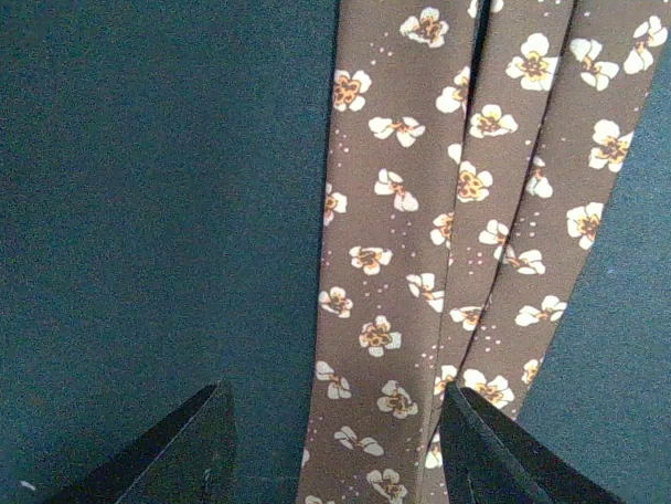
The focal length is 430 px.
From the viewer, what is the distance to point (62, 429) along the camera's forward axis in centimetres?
14.0

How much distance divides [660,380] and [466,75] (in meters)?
0.10

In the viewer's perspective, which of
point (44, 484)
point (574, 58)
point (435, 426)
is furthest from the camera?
point (44, 484)

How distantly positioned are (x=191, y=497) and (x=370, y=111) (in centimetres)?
9.0

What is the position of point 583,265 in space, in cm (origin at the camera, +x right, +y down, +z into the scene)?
(6.4, 0.4, 11.1)

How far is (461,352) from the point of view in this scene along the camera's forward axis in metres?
0.12

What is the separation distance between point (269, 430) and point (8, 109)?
0.391 feet

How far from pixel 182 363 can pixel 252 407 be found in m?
0.03

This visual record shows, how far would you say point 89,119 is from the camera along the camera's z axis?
0.391 ft

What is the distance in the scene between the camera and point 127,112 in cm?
11.8

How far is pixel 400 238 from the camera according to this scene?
10.9cm

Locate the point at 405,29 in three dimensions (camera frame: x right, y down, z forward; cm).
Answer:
(1.6, -5.1, 10.0)

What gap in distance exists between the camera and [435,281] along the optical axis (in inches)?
4.26

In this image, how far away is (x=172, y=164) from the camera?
0.390ft

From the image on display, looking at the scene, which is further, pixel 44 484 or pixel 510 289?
pixel 44 484

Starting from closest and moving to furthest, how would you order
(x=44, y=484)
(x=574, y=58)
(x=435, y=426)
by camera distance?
1. (x=574, y=58)
2. (x=435, y=426)
3. (x=44, y=484)

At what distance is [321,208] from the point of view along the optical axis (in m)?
0.12

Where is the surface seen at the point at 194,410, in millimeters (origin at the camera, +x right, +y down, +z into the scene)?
(-25, 28, 76)

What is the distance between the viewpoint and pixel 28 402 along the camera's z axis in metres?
0.14

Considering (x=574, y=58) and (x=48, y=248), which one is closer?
(x=574, y=58)

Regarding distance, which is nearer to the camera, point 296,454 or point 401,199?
point 401,199

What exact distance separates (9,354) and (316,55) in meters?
0.13

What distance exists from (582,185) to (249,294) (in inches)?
3.55
